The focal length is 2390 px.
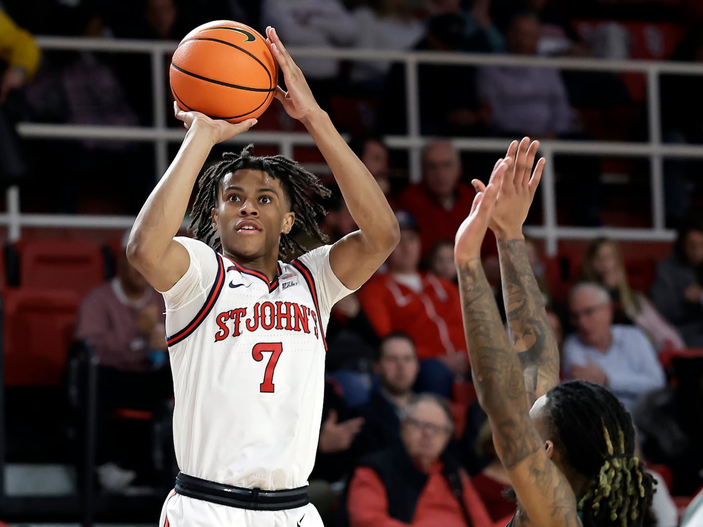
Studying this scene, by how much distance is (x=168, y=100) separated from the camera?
676 inches

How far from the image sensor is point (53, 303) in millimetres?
13698

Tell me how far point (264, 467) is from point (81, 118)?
973cm

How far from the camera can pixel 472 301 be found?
578cm

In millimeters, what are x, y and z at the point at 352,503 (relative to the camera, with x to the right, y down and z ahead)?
(5, 1150, 11484)

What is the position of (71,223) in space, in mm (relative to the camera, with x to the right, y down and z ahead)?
(-1796, -259, 15346)

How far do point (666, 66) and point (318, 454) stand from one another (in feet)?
20.7

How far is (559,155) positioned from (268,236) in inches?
461

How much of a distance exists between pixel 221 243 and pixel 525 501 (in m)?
2.41

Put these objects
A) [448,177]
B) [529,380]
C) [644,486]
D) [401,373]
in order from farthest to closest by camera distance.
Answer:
[448,177]
[401,373]
[529,380]
[644,486]

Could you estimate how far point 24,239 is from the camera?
55.7 feet

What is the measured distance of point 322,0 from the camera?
18406 millimetres

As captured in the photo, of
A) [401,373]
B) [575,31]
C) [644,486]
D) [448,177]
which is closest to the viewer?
[644,486]

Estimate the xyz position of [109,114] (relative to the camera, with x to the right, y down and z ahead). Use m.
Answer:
(-1.67, -1.03, 16.53)

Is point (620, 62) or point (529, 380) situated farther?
point (620, 62)

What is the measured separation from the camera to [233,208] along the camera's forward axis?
730 centimetres

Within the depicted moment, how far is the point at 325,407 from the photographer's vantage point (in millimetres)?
12593

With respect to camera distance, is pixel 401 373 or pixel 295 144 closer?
pixel 401 373

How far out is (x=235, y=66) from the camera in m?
7.17

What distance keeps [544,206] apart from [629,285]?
838mm

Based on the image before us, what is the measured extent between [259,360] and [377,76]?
1115 cm

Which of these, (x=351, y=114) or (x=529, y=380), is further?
(x=351, y=114)

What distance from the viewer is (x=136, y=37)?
17.1 metres
